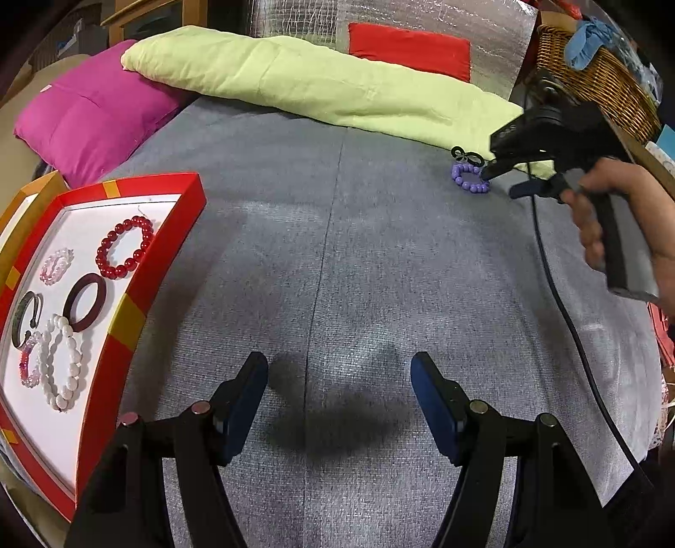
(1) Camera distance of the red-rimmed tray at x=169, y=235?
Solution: 0.146 metres
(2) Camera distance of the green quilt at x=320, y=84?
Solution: 0.270 metres
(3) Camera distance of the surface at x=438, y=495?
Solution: 0.095 metres
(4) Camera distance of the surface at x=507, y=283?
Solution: 0.179 metres
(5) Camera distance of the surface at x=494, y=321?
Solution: 0.157 metres
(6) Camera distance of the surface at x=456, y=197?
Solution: 0.241 metres
